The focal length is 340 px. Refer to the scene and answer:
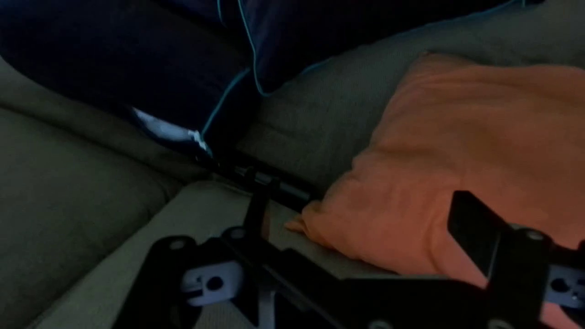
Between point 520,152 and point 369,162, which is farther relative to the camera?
point 369,162

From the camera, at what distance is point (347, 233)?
33.5cm

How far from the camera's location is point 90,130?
590 mm

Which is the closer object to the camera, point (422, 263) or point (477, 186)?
point (477, 186)

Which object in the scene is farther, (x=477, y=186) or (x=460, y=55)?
(x=460, y=55)

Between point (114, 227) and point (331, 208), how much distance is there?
26.3 cm

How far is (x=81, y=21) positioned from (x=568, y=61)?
68.9 centimetres

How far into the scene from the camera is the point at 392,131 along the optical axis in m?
0.338

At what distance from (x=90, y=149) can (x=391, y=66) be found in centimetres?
48.6

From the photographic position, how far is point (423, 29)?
514 mm

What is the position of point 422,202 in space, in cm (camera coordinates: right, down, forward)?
(11.0, 3.1, 28.9)

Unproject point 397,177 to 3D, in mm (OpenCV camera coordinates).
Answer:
(91, 10, 298)

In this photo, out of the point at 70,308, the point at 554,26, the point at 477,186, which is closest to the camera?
the point at 477,186

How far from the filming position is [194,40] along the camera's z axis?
1.505ft

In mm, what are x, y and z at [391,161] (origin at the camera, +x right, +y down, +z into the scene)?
(89, -4, 307)

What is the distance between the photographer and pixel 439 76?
1.277ft

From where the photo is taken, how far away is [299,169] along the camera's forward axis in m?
0.549

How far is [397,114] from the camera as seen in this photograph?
1.177ft

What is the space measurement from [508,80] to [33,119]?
0.689 metres

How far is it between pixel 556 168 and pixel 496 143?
0.046m

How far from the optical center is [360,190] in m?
0.325

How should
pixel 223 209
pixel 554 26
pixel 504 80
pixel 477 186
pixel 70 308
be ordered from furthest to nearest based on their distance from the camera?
pixel 554 26 → pixel 223 209 → pixel 504 80 → pixel 70 308 → pixel 477 186

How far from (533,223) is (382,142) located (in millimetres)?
148
